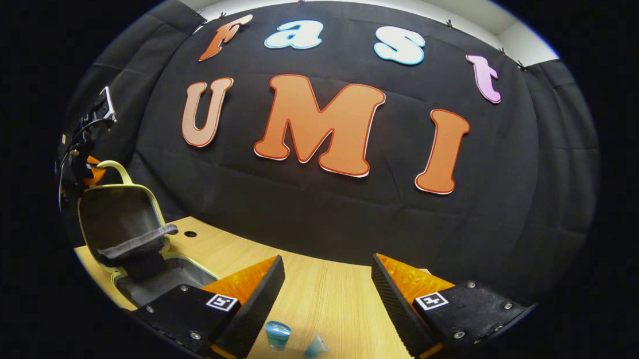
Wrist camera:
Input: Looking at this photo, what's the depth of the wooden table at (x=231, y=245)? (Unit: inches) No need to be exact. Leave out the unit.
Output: 23
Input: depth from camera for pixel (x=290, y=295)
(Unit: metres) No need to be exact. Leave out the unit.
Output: 0.41
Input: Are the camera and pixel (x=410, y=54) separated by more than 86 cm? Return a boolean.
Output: False
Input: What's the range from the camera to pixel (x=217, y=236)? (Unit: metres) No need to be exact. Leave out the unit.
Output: 0.61
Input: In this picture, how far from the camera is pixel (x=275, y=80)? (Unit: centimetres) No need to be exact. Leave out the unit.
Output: 51
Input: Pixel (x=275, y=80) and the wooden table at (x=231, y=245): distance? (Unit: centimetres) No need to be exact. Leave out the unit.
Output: 67
